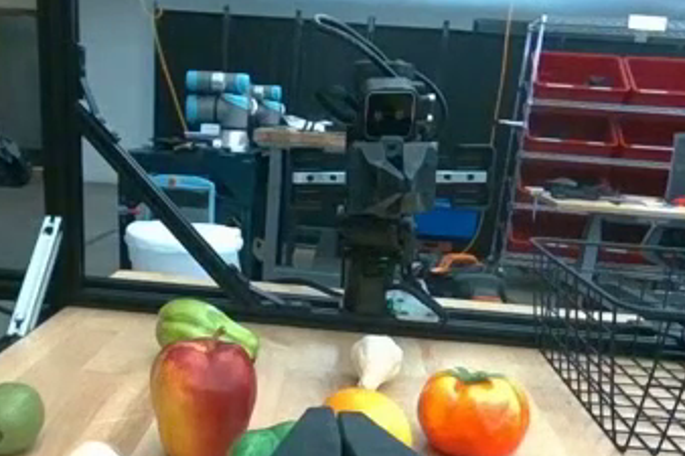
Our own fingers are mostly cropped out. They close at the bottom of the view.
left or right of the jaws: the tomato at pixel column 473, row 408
right
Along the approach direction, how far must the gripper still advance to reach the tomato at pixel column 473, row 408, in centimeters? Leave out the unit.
32.4
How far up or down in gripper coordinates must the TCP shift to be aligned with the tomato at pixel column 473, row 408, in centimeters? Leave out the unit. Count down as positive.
16.7
